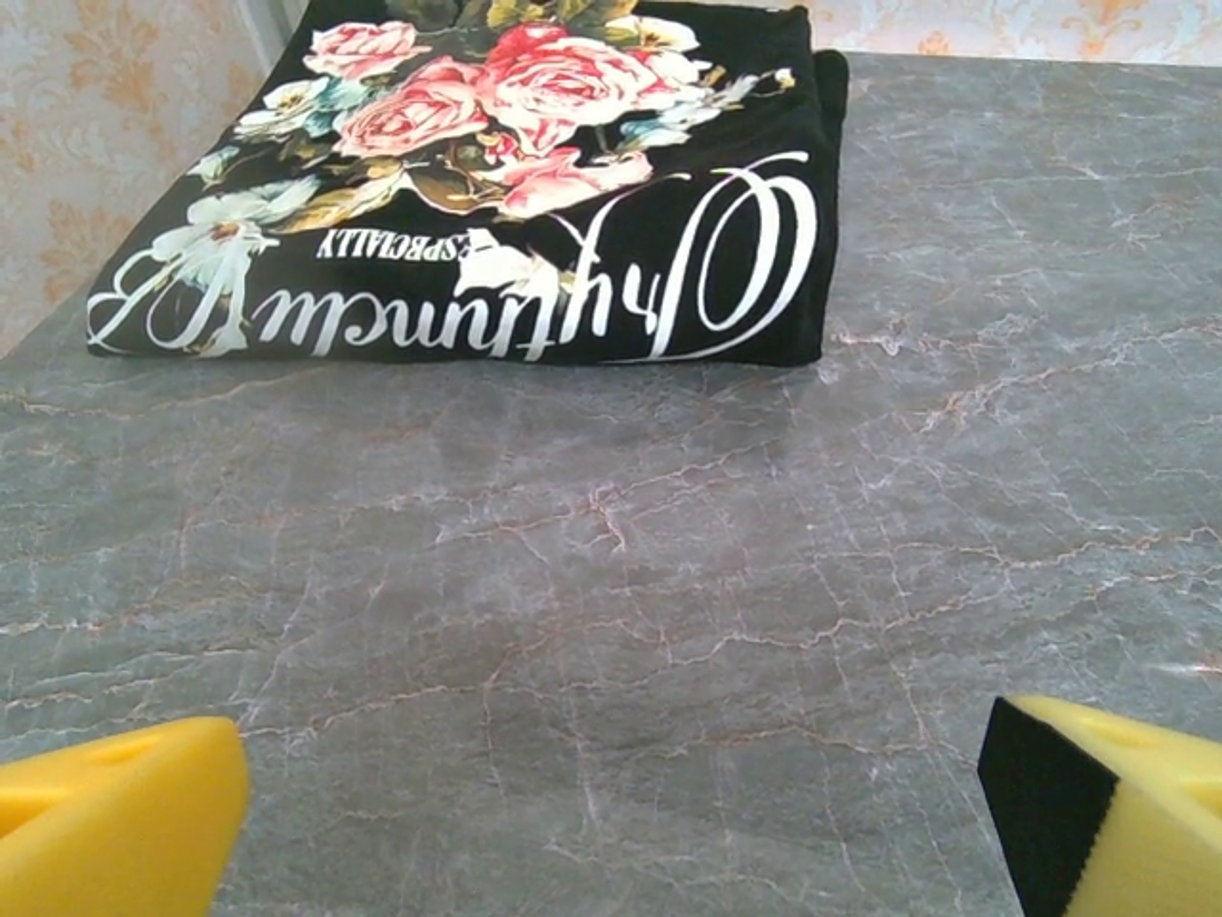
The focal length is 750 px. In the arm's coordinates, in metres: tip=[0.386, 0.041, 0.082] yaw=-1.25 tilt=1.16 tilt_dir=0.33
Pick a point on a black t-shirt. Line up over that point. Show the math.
Black t-shirt: pixel (499, 201)
Spot straight below the gripper: (622, 872)
Gap right in the picture ≈ -0.037 m
Gap up in the picture ≈ 0.186 m
Picture right, in the arm's axes = (cos(yaw), sin(yaw)) = (cos(-1.25), sin(-1.25)) = (0.315, -0.949)
Picture up, in the arm's axes = (-sin(yaw), cos(yaw)) = (0.949, 0.315)
Move = gap right · picture right + gap up · picture up = -0.037 · (0.315, -0.949) + 0.186 · (0.949, 0.315) = (0.165, 0.094) m
Goal = tip + move = (0.386, 0.041) + (0.165, 0.094) = (0.551, 0.135) m
Length of the move = √(0.165² + 0.094²) = 0.190 m
Lined up to begin with (within 0.02 m)? 0.190 ≥ 0.02, so no
